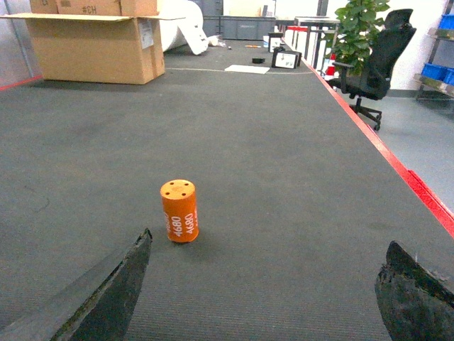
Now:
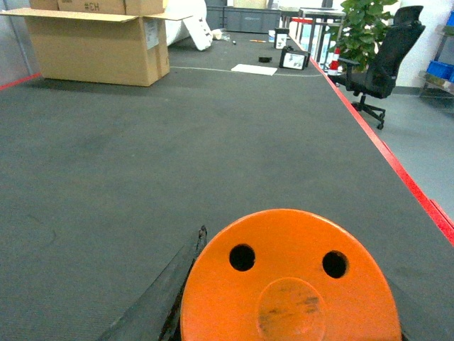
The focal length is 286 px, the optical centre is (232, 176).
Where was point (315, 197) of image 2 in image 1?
[297, 169]
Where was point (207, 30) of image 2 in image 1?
[203, 36]
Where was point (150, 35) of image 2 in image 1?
[145, 35]
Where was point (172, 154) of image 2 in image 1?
[163, 137]
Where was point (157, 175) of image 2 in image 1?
[147, 153]
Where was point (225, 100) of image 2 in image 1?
[216, 94]
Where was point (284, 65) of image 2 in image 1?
[276, 64]
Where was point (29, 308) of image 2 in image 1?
[21, 256]
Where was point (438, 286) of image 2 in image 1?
[408, 236]
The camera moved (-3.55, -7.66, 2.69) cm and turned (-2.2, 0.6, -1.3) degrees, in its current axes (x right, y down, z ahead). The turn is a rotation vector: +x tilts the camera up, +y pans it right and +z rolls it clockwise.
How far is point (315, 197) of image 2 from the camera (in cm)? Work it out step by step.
Same point in image 1: (297, 169)
Lens distortion: small
With the camera's turn undone = (297, 169) rotated by (2.2, -0.6, 1.3) degrees = (294, 159)
Shift in y = 159 - 197 = -38 px
Pixels from centre = 159 - 176 = -17 px
Depth = (focal length * move down - pixels from centre * move ahead) / shift = (286 * (-7.66) - (-17) * 2.69) / (-38) = (-2190.76 - (-45.73)) / (-38) = -2145.03 / (-38) = 56.4 cm
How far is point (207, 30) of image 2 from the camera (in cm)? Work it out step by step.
Same point in image 1: (203, 36)
Lens distortion: small
With the camera's turn undone = (203, 36) rotated by (2.2, -0.6, 1.3) degrees = (203, 21)
Shift in y = 21 - 30 = -9 px, too small to triangulate
Depth by eye ≈ 188.6 cm
